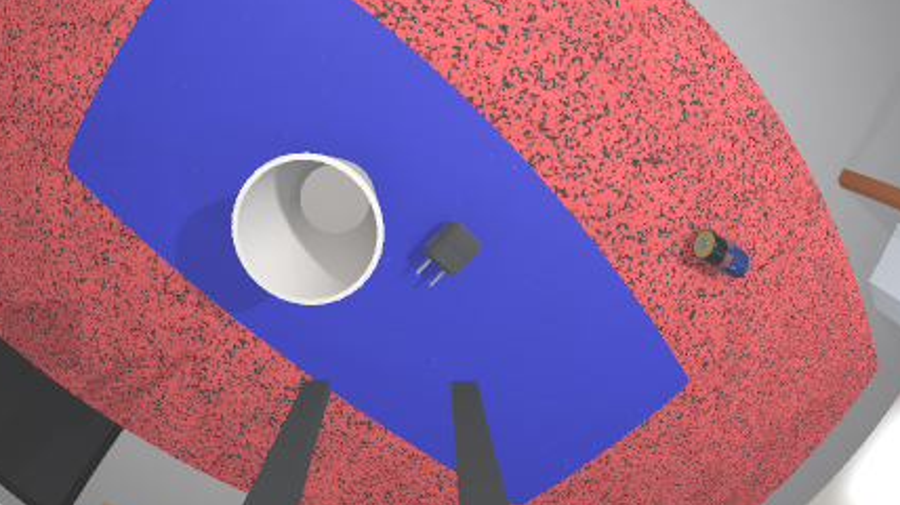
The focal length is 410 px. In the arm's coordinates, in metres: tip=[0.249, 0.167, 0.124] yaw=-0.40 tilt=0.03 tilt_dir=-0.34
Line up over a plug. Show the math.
Plug: at (451, 249)
Where the gripper would land: (402, 218)
Offset right in the picture ≈ 0.031 m
Offset up in the picture ≈ -0.016 m
Picture right, in the arm's axes = (cos(yaw), sin(yaw)) = (cos(-0.40), sin(-0.40)) = (0.921, -0.389)
Picture up, in the arm's axes = (-sin(yaw), cos(yaw)) = (0.389, 0.921)
Move = offset right · picture right + offset up · picture up = 0.031 · (0.921, -0.389) + (-0.016) · (0.389, 0.921) = (0.022, -0.027) m
Target = tip + move = (0.249, 0.167) + (0.022, -0.027) = (0.271, 0.140) m
Distance to move = √(0.022² + (-0.027)²) = 0.035 m
Lined up before moving (within 0.02 m)? 0.035 ≥ 0.02, so no
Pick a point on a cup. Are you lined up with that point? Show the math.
Cup: at (308, 228)
Where the gripper would land: (402, 218)
Offset right in the picture ≈ -0.062 m
Offset up in the picture ≈ -0.002 m
Picture right, in the arm's axes = (cos(yaw), sin(yaw)) = (cos(-0.40), sin(-0.40)) = (0.921, -0.389)
Picture up, in the arm's axes = (-sin(yaw), cos(yaw)) = (0.389, 0.921)
Move = offset right · picture right + offset up · picture up = -0.062 · (0.921, -0.389) + (-0.002) · (0.389, 0.921) = (-0.058, 0.022) m
Target = tip + move = (0.249, 0.167) + (-0.058, 0.022) = (0.191, 0.189) m
Distance to move = √((-0.058)² + 0.022²) = 0.062 m
Lined up (within 0.02 m)? 0.062 ≥ 0.02, so no
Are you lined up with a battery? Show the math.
Battery: at (720, 253)
Where the gripper would land: (402, 218)
Offset right in the picture ≈ 0.243 m
Offset up in the picture ≈ -0.012 m
Picture right, in the arm's axes = (cos(yaw), sin(yaw)) = (cos(-0.40), sin(-0.40)) = (0.921, -0.389)
Picture up, in the arm's axes = (-sin(yaw), cos(yaw)) = (0.389, 0.921)
Move = offset right · picture right + offset up · picture up = 0.243 · (0.921, -0.389) + (-0.012) · (0.389, 0.921) = (0.219, -0.106) m
Target = tip + move = (0.249, 0.167) + (0.219, -0.106) = (0.468, 0.061) m
Distance to move = √(0.219² + (-0.106)²) = 0.243 m
Lined up (within 0.02 m)? 0.243 ≥ 0.02, so no
